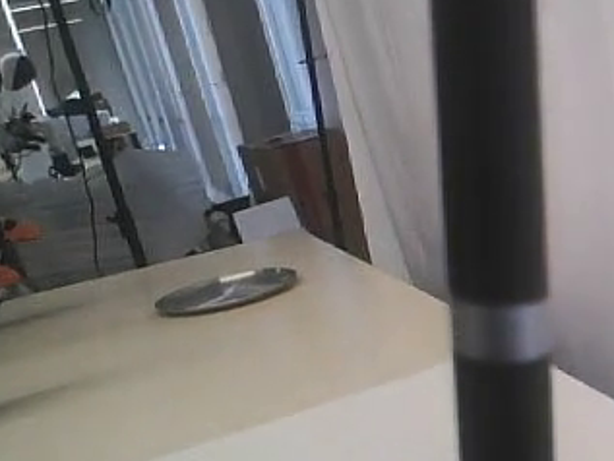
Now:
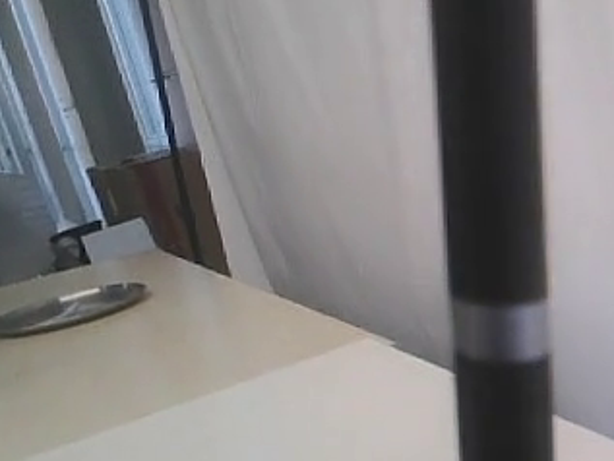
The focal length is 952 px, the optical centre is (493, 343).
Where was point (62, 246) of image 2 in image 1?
[214, 221]
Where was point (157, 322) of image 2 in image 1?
[307, 309]
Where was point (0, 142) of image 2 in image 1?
[154, 110]
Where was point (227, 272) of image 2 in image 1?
[368, 258]
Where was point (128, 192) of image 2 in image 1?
[275, 170]
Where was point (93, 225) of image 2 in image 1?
[242, 201]
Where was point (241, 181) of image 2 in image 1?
[384, 170]
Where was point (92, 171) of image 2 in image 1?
[241, 148]
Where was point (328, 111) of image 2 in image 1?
hidden
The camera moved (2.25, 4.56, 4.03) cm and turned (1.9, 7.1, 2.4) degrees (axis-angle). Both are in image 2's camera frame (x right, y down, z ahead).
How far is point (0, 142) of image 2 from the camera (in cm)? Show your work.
Match in image 1: (154, 110)
Lens distortion: too large to triangulate
Estimated depth ≈ 416.1 cm
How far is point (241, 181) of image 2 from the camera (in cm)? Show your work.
Match in image 1: (384, 170)
Lens distortion: small
With the camera's turn undone = (384, 170) rotated by (-1.9, -7.1, -2.4) degrees = (256, 206)
Disparity in y = 206 - 181 = 25 px
Pixels from centre = 206 - 343 = -137 px
Depth = (focal length × move down - pixels from centre × move ahead) / disparity = (952 × 4.56 - (-137) × 4.03) / 25 = (4341.12 - (-552.11)) / 25 = 4893.23 / 25 = 195.7 cm
